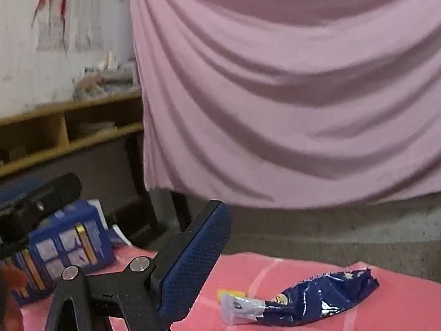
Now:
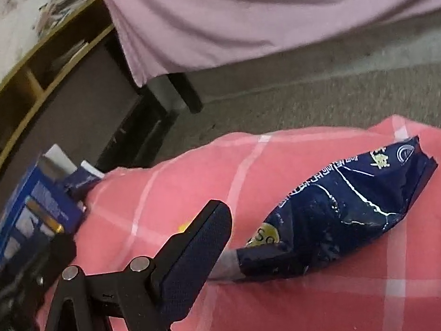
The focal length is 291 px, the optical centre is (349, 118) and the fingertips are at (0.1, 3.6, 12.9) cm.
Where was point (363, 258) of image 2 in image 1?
[327, 322]
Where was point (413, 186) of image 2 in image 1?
[363, 292]
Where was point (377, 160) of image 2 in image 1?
[346, 275]
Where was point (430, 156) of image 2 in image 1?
[374, 278]
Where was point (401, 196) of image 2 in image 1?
[356, 294]
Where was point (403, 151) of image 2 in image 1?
[360, 273]
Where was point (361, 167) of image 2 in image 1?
[338, 276]
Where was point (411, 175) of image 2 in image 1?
[365, 286]
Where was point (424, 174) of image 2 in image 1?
[370, 287]
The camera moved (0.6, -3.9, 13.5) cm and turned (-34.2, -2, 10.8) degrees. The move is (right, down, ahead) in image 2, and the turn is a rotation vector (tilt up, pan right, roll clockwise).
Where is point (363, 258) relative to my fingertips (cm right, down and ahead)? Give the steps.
In image 1: (327, 322)
Lens distortion: too large to triangulate
Depth by eye ≈ 13.1 cm
Right of the camera ≈ 0.7 cm
Down from the camera ≈ 6.9 cm
Offset = (right, down, depth) - fingertips = (0.7, 6.9, 13.1) - (0.1, 3.6, 12.9) = (0.6, 3.3, 0.2) cm
Would the fingertips close on that exact spot? no
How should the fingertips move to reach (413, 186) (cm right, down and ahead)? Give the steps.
In image 1: (363, 292)
Lens distortion: too large to triangulate
Depth by eye ≈ 14.4 cm
Right of the camera ≈ 3.3 cm
Down from the camera ≈ 3.5 cm
Offset = (right, down, depth) - fingertips = (3.3, 3.5, 14.4) - (0.1, 3.6, 12.9) = (3.2, -0.1, 1.5) cm
Would the fingertips close on that exact spot? maybe
